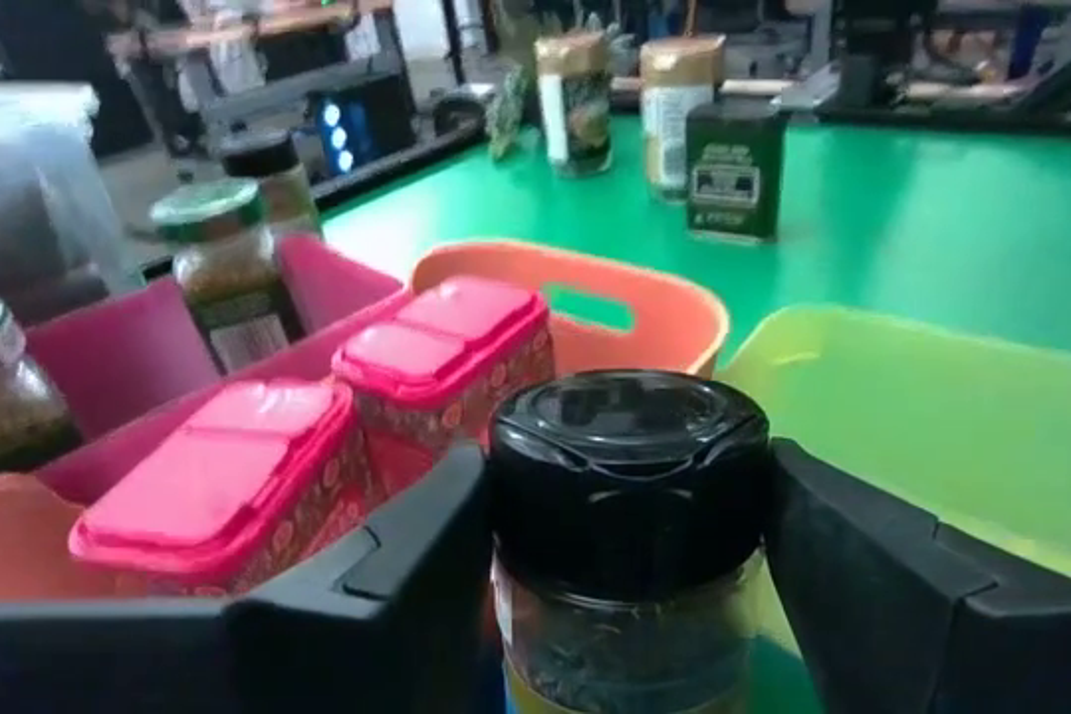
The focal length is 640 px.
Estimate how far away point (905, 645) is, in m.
0.065
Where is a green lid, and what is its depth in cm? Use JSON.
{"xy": [213, 209], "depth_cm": 26.2}
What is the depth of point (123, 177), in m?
3.814
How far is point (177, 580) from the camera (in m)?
0.142
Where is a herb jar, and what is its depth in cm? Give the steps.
Location: (631, 447)
Edges: (496, 542), (760, 542)
Size in the image = 760 - 496 = 264 px
Real size ~ 3.9 cm
Depth = focal length * real size / size in the image = 640 * 3.9 / 264 = 9.5 cm
